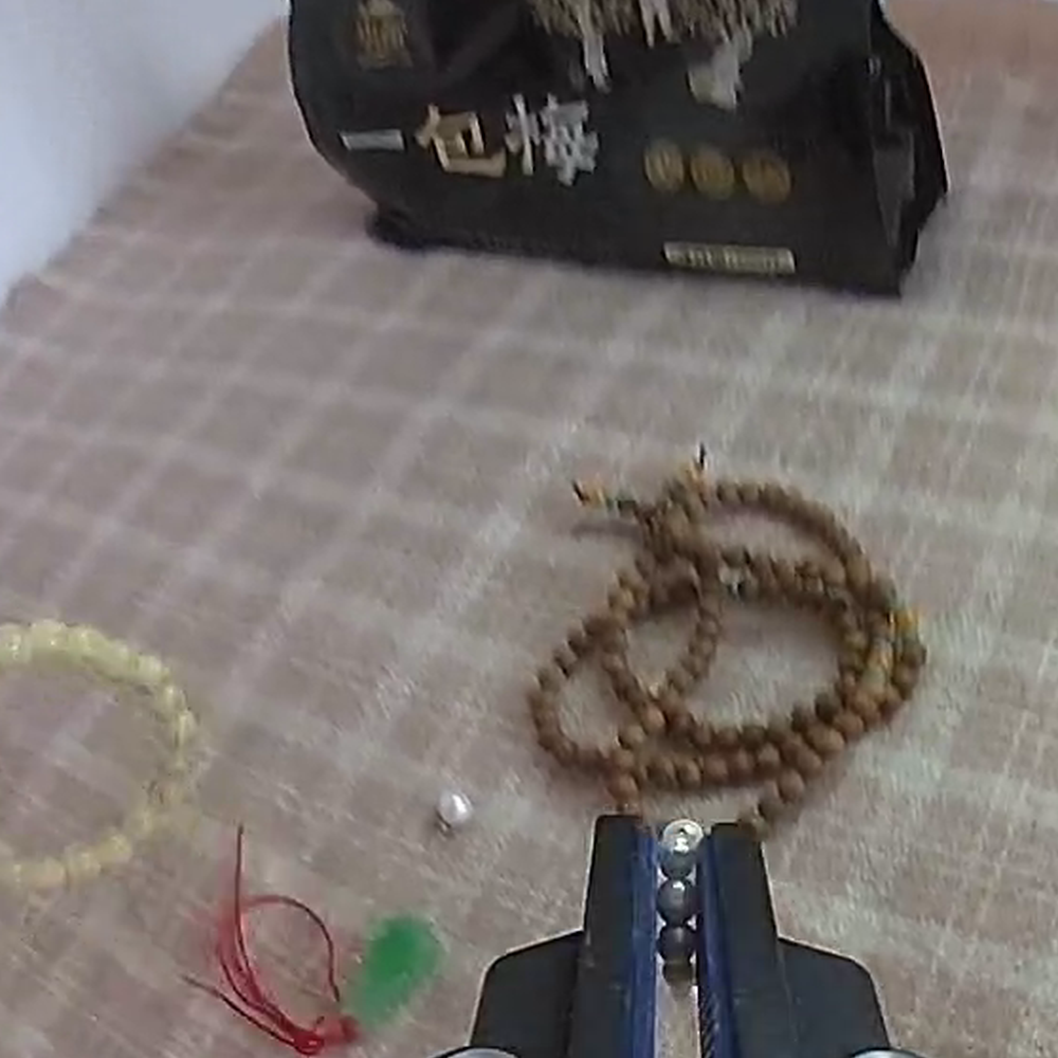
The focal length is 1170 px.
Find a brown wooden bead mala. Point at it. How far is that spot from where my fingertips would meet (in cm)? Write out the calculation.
Where the fingertips would meet: at (662, 867), depth: about 12.9 cm
Brown wooden bead mala: at (691, 573), depth: about 31.4 cm
Forward = object depth - fingertip depth = 31.4 - 12.9 = 18.5 cm
Right of the fingertips: about 0.9 cm
Down from the fingertips: about -2.9 cm
Distance = sqrt(forward^2 + right^2 + down^2) = sqrt(18.5^2 + 0.9^2 + (-2.9)^2) = 18.7 cm
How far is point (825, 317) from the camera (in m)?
0.376
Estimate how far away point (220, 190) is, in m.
0.536
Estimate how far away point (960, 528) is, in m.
0.308
